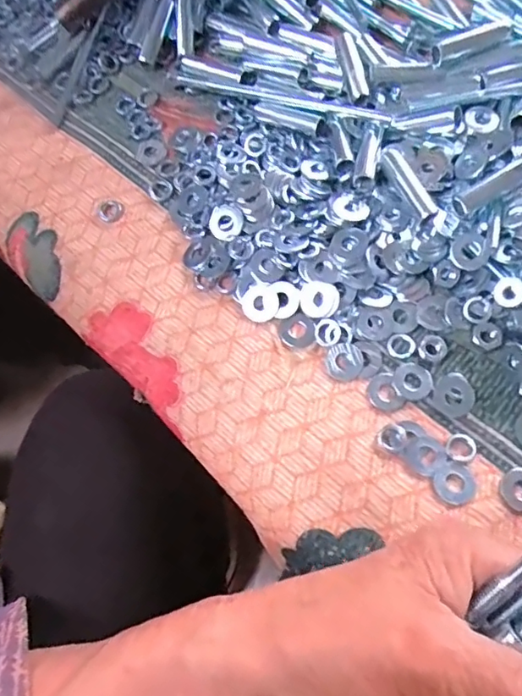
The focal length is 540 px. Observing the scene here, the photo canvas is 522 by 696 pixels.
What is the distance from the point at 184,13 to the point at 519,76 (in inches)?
8.42

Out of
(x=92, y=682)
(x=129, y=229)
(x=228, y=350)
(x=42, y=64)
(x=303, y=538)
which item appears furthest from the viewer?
(x=42, y=64)

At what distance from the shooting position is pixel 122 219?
0.313 m

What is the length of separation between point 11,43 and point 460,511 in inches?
16.73

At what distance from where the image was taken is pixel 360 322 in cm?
27.4

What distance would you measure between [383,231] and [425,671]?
0.201 m

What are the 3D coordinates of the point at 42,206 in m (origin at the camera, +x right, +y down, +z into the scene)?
(-0.133, -0.086, 0.327)

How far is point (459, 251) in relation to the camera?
271 millimetres

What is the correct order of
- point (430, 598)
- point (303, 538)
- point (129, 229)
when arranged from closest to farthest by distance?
point (430, 598) < point (303, 538) < point (129, 229)

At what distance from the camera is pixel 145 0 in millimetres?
362

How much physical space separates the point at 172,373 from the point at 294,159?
142 mm

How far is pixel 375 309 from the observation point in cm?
27.6

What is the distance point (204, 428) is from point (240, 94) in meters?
0.208

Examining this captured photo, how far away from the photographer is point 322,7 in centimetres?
34.4

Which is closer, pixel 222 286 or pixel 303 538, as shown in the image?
pixel 303 538

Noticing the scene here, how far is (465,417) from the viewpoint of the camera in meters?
0.255

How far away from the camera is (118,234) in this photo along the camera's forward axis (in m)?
0.310

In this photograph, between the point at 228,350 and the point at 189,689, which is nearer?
the point at 189,689

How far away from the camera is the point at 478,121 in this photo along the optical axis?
297 mm

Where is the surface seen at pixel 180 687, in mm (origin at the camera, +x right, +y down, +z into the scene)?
(-28, 119, 190)

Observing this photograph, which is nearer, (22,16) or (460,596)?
(460,596)

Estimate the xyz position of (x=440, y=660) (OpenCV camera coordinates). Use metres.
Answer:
(0.053, 0.092, 0.158)

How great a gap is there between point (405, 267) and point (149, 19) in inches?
9.51
